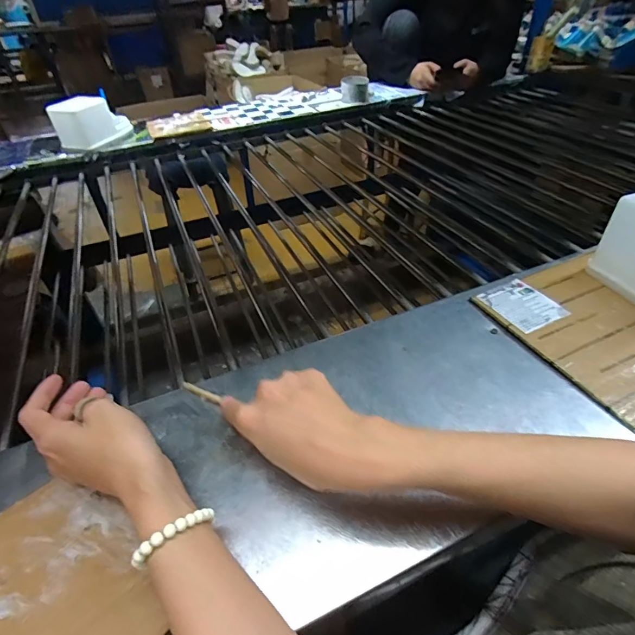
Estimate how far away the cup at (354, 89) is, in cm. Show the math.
Edges: (340, 89), (368, 89)
Physical span ≈ 9.0 cm
Apparent span = 368 − 340 = 28 px
Focal length ≈ 400 px
Depth = focal length × physical span ÷ apparent span = 400 × 9.0 ÷ 28 = 128.6 cm
